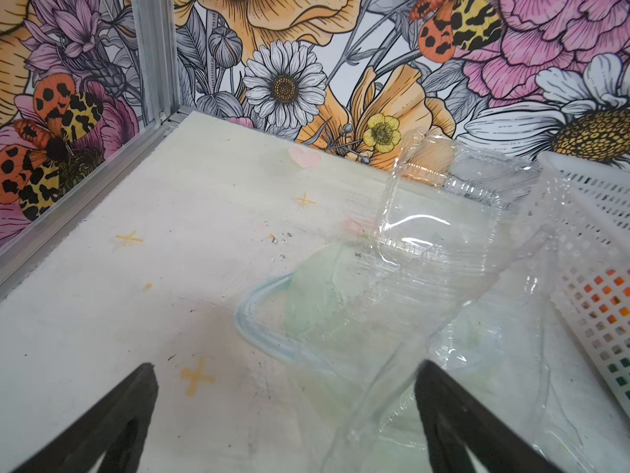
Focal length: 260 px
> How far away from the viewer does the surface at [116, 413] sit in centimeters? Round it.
Close to 7 centimetres.
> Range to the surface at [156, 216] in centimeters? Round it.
The surface at [156, 216] sits about 25 centimetres away.
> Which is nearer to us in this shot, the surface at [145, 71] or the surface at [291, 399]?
The surface at [291, 399] sits closer.
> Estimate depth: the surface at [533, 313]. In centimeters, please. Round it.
It's about 32 centimetres away.
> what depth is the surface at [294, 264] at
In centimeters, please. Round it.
Roughly 26 centimetres.
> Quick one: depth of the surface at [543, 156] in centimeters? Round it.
Maybe 35 centimetres.
